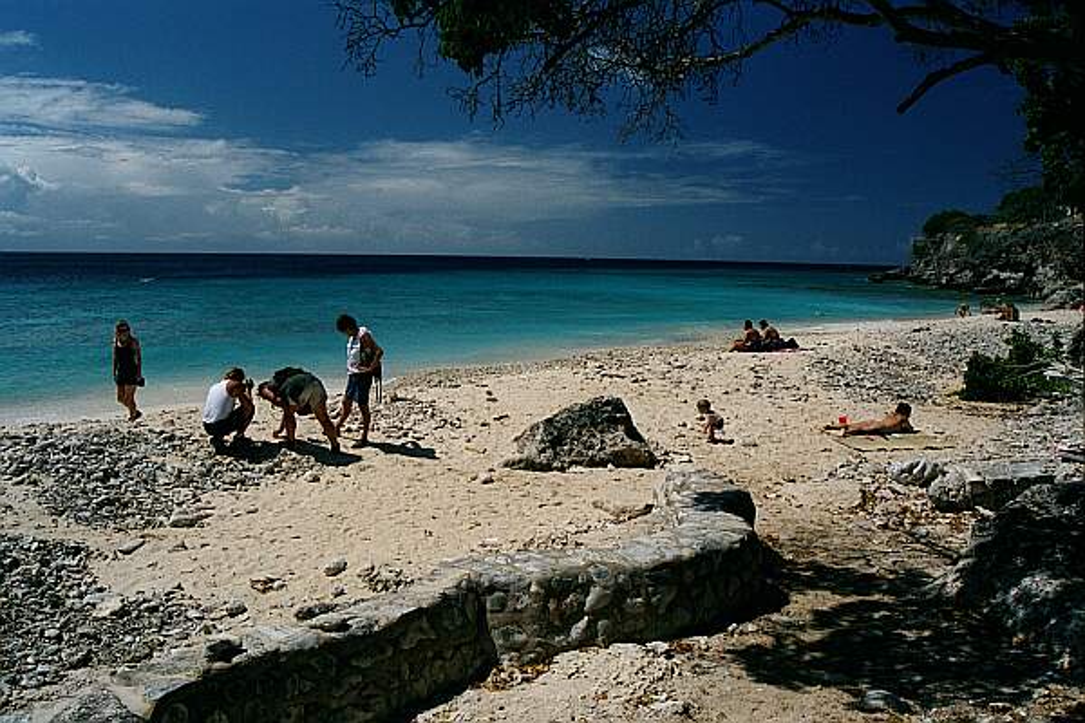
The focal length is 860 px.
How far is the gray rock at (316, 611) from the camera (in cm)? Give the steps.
Edges: (294, 618), (336, 602)
Physical span ≈ 34.0 cm
Apparent span = sqrt((336 - 294)^2 + (618 - 602)^2) = 45 px
Distance = focal length * physical span / apparent span = 860 * 34.0 / 45 = 649.8 cm
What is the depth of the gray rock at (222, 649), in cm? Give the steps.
Edges: (203, 652), (245, 650)
Physical span ≈ 21.5 cm
Apparent span = sqrt((245 - 203)^2 + (652 - 650)^2) = 42 px
Distance = focal length * physical span / apparent span = 860 * 21.5 / 42 = 440.2 cm
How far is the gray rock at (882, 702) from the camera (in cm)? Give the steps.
Edges: (859, 703), (911, 706)
Physical span ≈ 29.1 cm
Apparent span = sqrt((911 - 859)^2 + (706 - 703)^2) = 52 px
Distance = focal length * physical span / apparent span = 860 * 29.1 / 52 = 481.3 cm
